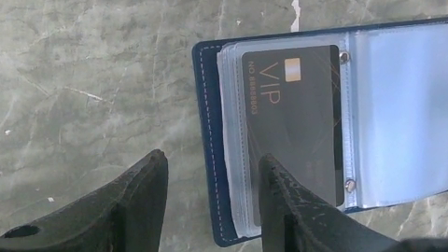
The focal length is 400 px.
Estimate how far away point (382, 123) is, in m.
0.216
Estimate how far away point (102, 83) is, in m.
0.185
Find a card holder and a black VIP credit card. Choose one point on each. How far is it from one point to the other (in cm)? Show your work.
Card holder: at (409, 101), depth: about 21.8 cm
Black VIP credit card: at (291, 77), depth: about 19.6 cm
Gap across the image: about 6.8 cm
Depth gap = 21.8 - 19.6 = 2.2 cm
Distance = sqrt(gap across the image^2 + depth gap^2) = sqrt(6.8^2 + 2.2^2) = 7.1 cm
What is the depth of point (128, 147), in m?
0.192
